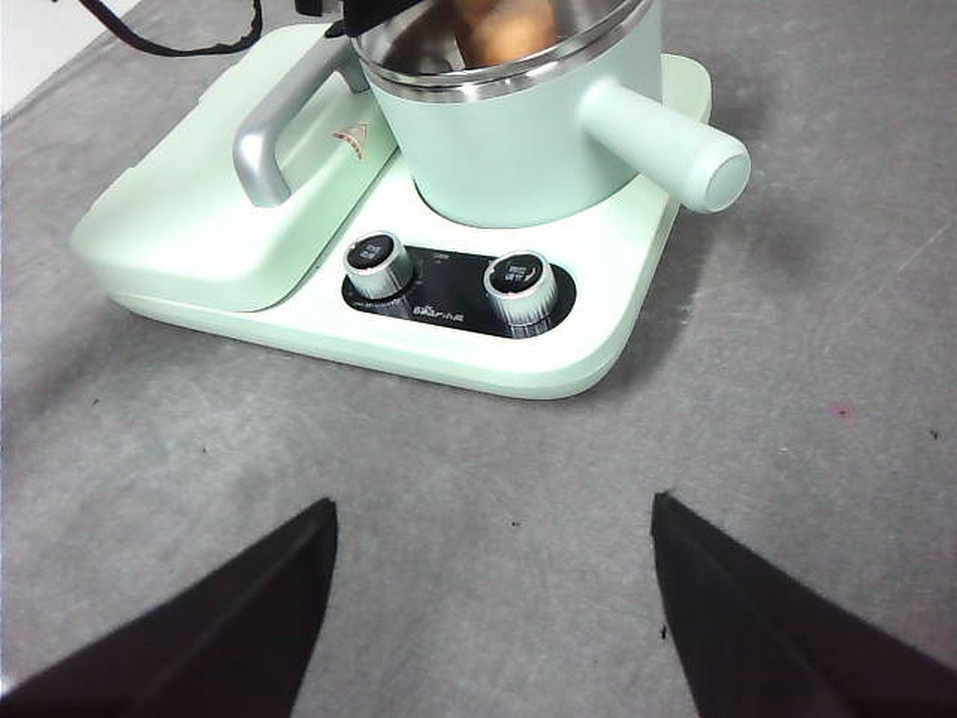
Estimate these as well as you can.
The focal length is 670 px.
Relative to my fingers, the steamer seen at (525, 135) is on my right.
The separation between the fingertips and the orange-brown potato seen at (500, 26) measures thirty centimetres.
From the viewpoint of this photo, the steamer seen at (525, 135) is thirty-two centimetres away.
